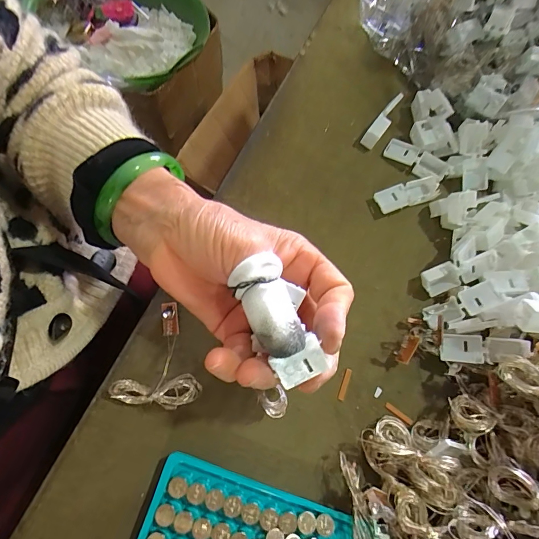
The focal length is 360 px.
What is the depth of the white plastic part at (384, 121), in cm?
32.1
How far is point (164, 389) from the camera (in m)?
0.23
